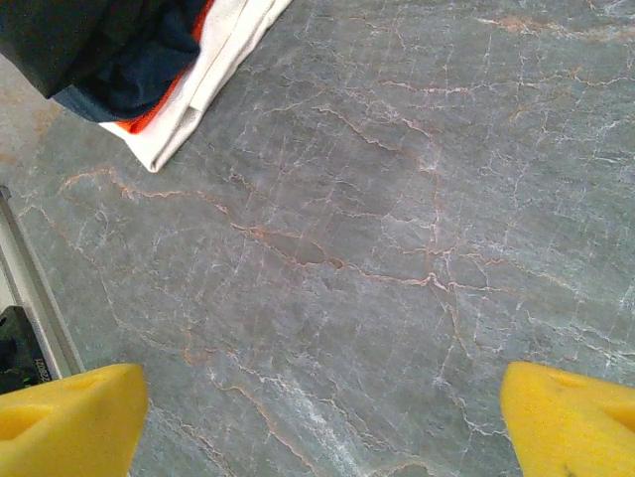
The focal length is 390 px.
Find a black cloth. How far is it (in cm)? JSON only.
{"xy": [58, 40], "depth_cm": 24.1}
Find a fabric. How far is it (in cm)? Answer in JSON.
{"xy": [133, 81], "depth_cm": 29.7}
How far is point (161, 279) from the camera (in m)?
0.305
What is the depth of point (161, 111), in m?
0.324
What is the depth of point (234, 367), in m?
0.255
